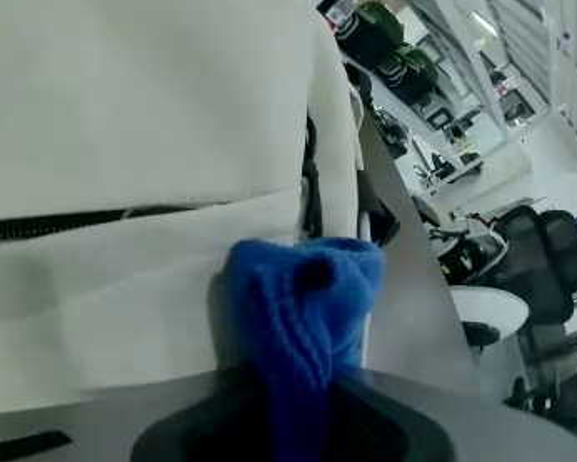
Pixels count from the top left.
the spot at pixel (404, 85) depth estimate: 107.0 cm.
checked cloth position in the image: Not found.
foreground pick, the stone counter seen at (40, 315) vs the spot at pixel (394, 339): Stone counter not visible.
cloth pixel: (297, 302)
